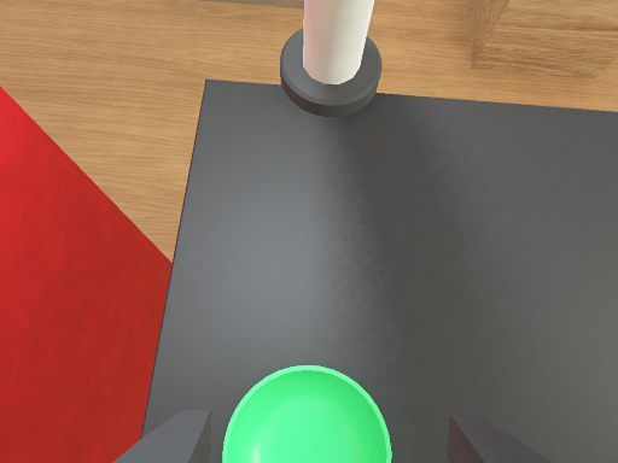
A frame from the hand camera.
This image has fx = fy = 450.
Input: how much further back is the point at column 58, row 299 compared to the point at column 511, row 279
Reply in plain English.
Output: My estimate is 25 cm.
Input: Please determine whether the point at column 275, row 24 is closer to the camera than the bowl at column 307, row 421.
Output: No.
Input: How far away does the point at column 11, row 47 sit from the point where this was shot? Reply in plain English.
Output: Around 152 cm.
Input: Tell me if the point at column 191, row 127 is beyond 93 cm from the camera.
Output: Yes.
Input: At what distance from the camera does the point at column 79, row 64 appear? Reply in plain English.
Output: That's 150 cm.
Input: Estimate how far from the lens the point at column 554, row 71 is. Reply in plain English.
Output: Maybe 152 cm.
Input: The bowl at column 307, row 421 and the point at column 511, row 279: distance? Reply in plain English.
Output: Just about 19 cm.
